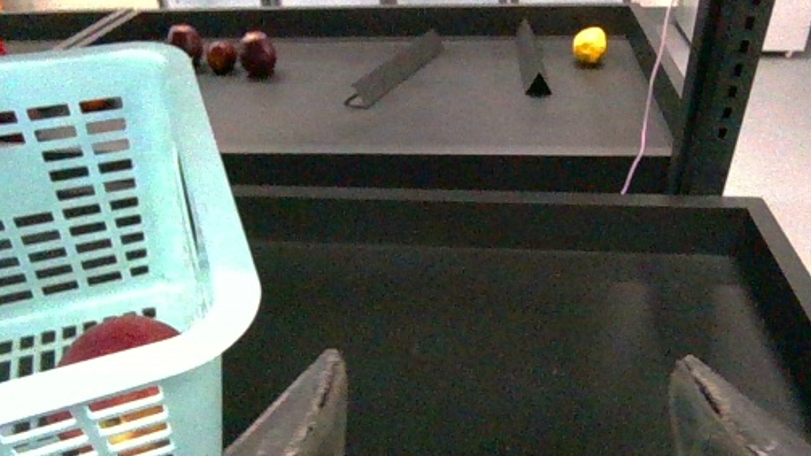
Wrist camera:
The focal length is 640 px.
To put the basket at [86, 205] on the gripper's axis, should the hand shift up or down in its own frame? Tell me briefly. It's down in the gripper's frame.
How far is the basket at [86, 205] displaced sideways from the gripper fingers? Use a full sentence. The horizontal offset in the image from the tool tip to the basket at [86, 205] is 270 mm left.
